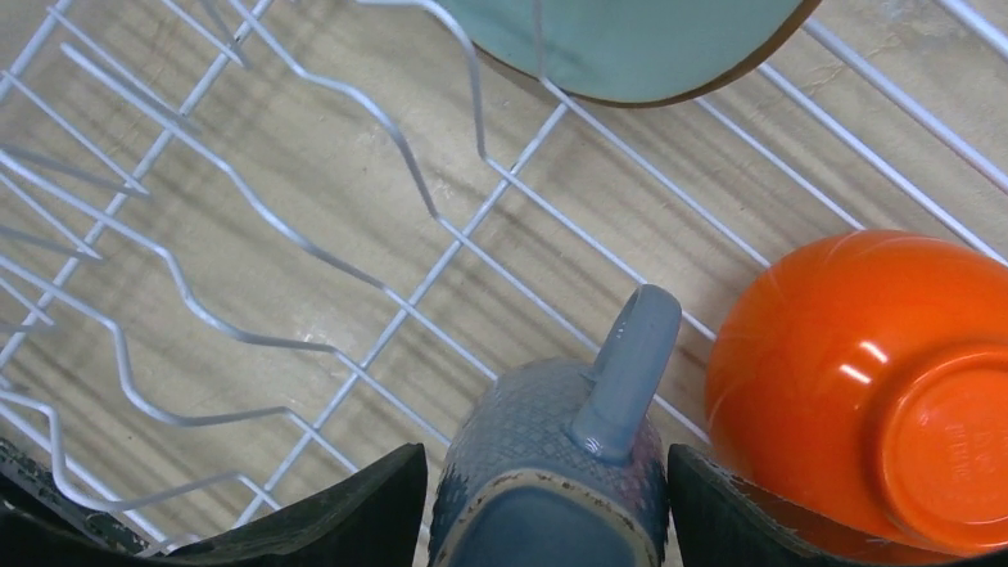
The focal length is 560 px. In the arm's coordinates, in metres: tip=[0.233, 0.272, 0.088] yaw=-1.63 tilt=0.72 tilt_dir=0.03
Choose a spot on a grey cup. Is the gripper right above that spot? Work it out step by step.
Grey cup: at (546, 549)
Where the gripper would land: (545, 453)
Error right in the picture: about 0.003 m
Error up in the picture: about -0.010 m
Picture right, in the arm's axes = (cos(yaw), sin(yaw)) = (cos(-1.63), sin(-1.63)) = (-0.059, -0.998)
Picture up, in the arm's axes = (-sin(yaw), cos(yaw)) = (0.998, -0.059)
Move = error right * picture right + error up * picture up = 0.003 * (-0.059, -0.998) + (-0.010) * (0.998, -0.059) = (-0.010, -0.002) m
Goal = tip + move = (0.233, 0.272) + (-0.010, -0.002) = (0.223, 0.270) m
Length of the move = sqrt((-0.010)^2 + (-0.002)^2) = 0.010 m
Lined up (within 0.02 m)? 0.010 < 0.02, so yes
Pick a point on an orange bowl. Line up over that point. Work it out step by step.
Orange bowl: at (898, 369)
Where the gripper would land: (545, 453)
Error right in the picture: about 0.089 m
Error up in the picture: about 0.022 m
Picture right, in the arm's axes = (cos(yaw), sin(yaw)) = (cos(-1.63), sin(-1.63)) = (-0.059, -0.998)
Picture up, in the arm's axes = (-sin(yaw), cos(yaw)) = (0.998, -0.059)
Move = error right * picture right + error up * picture up = 0.089 * (-0.059, -0.998) + 0.022 * (0.998, -0.059) = (0.017, -0.090) m
Goal = tip + move = (0.233, 0.272) + (0.017, -0.090) = (0.250, 0.182) m
Length of the move = sqrt(0.017^2 + (-0.090)^2) = 0.092 m
Lined up before moving (within 0.02 m)? 0.092 >= 0.02, so no
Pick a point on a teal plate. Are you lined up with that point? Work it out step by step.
Teal plate: at (637, 52)
Where the gripper would land: (545, 453)
Error right in the picture: about 0.025 m
Error up in the picture: about 0.110 m
Picture right, in the arm's axes = (cos(yaw), sin(yaw)) = (cos(-1.63), sin(-1.63)) = (-0.059, -0.998)
Picture up, in the arm's axes = (-sin(yaw), cos(yaw)) = (0.998, -0.059)
Move = error right * picture right + error up * picture up = 0.025 * (-0.059, -0.998) + 0.110 * (0.998, -0.059) = (0.108, -0.031) m
Goal = tip + move = (0.233, 0.272) + (0.108, -0.031) = (0.341, 0.241) m
Length of the move = sqrt(0.108^2 + (-0.031)^2) = 0.112 m
Lined up (within 0.02 m)? 0.112 >= 0.02, so no
